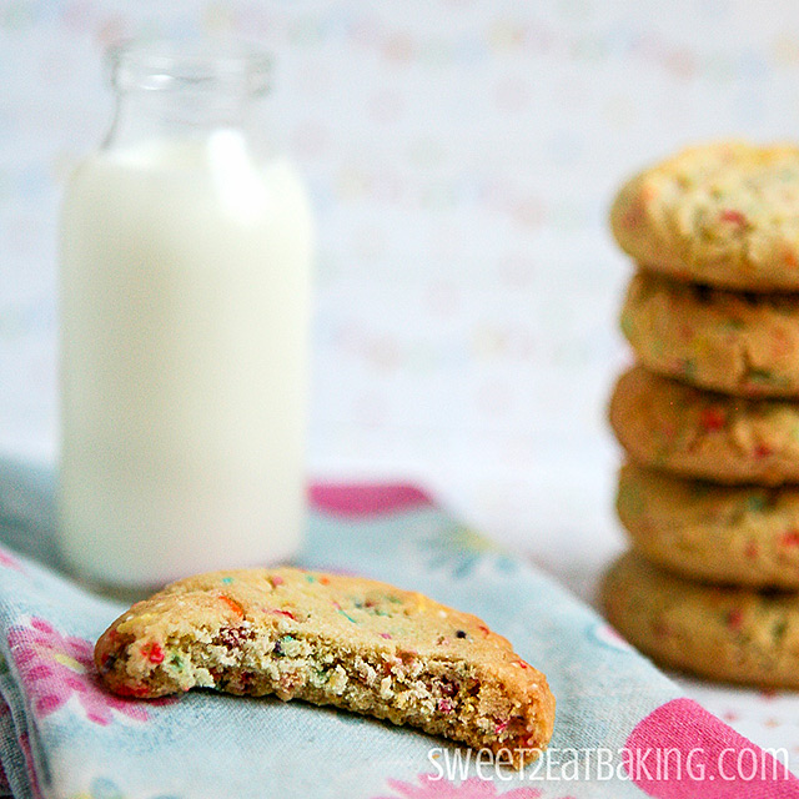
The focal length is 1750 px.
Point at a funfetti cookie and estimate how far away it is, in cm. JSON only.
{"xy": [331, 654], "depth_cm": 30.1}
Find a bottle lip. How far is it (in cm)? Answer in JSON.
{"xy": [189, 65], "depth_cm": 36.7}
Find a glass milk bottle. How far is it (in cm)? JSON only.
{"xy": [182, 330], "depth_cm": 36.8}
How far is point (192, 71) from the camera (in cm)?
36.8
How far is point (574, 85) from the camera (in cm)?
49.3
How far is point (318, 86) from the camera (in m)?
0.484
